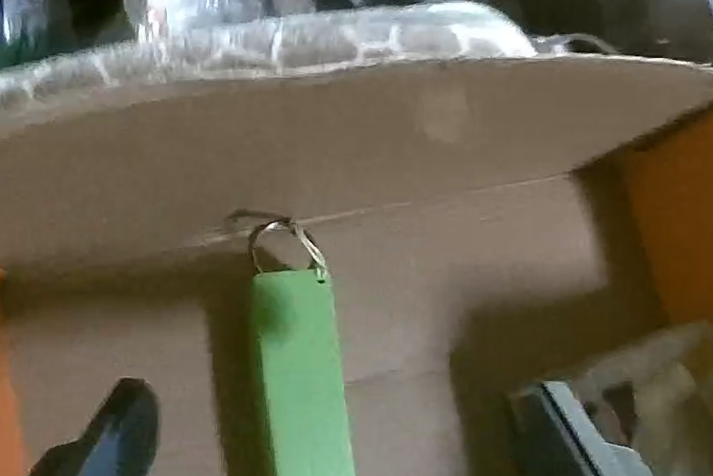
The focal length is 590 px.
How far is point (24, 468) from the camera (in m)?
0.163
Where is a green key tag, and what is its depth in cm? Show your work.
Position in the image: (293, 315)
Edges: (258, 399), (344, 389)
Size in the image = sqrt((344 - 258)^2 + (399 - 389)^2) = 87 px
Real size: about 2.7 cm
Distance from the camera = focal length * real size / size in the image = 590 * 2.7 / 87 = 18.3 cm
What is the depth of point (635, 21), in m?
0.411
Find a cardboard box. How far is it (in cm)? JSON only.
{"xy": [504, 221], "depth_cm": 23.9}
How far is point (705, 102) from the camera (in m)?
0.202
